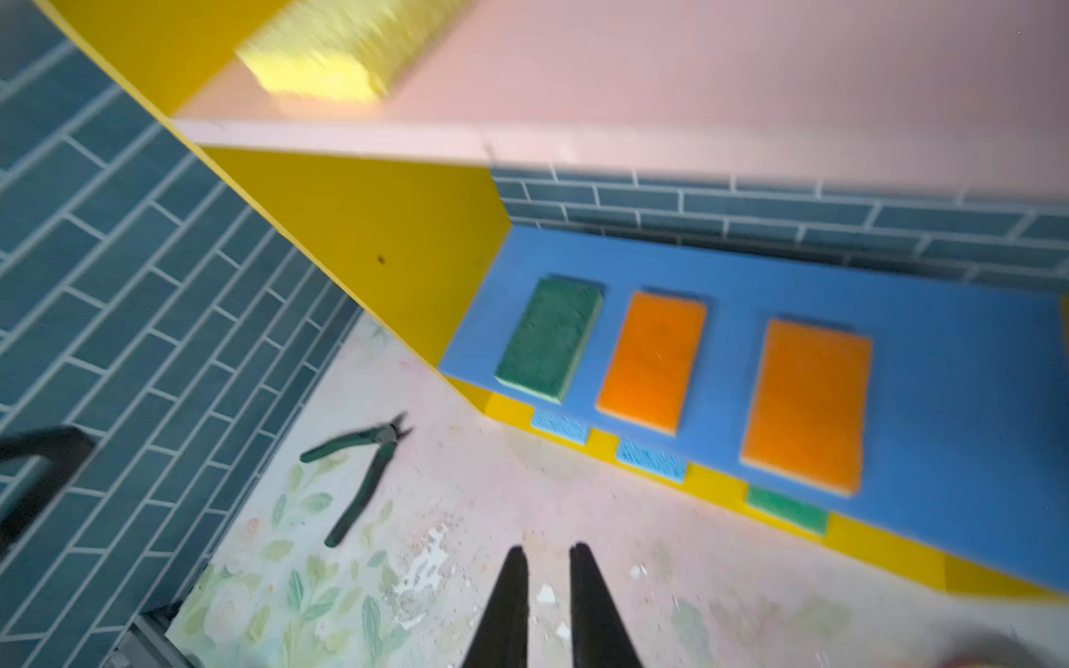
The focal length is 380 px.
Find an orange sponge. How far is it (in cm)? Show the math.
Location: (643, 391)
Opposite edges: (635, 422), (674, 298)
Apparent size = √((674 - 635)² + (422 - 298)²) = 130 px
Actual size ≈ 11.7 cm
Distance = focal length · actual size / apparent size = 380 · 11.7 / 130 = 34.2 cm
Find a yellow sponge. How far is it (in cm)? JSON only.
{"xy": [336, 49], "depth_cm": 13.2}
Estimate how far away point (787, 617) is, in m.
0.356
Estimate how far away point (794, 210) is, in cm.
47.5
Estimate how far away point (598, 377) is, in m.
0.358
